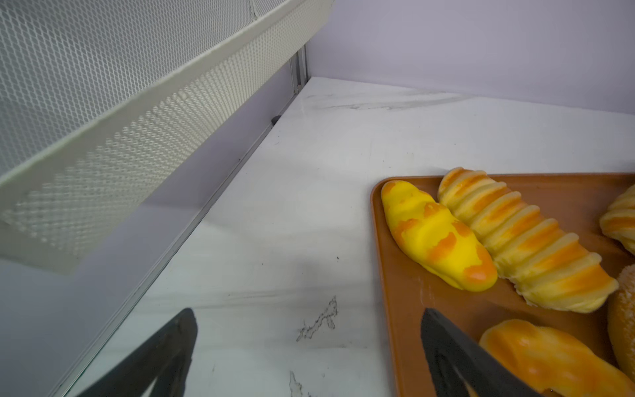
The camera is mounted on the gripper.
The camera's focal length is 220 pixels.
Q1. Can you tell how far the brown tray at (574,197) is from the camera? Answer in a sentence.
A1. Looking through the camera, the brown tray is about 248 mm away.

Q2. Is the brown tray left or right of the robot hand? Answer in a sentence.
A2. Aligning the TCP with the brown tray requires a shift to the right.

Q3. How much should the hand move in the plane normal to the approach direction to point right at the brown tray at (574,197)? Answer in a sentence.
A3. The in-plane displacement from the gripper axis to the brown tray at (574,197) amounts to 295 mm to the right and 26 mm down.

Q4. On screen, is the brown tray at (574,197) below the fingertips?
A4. No.

